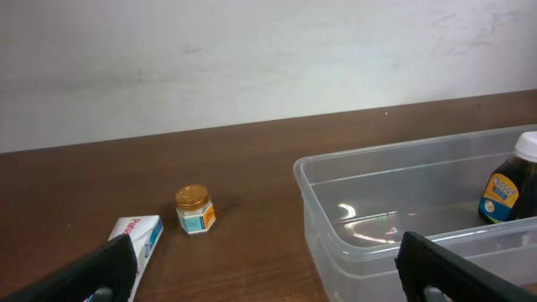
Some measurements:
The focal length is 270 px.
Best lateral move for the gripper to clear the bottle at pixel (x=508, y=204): left.
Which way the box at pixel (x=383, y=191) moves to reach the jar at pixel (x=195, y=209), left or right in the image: left.
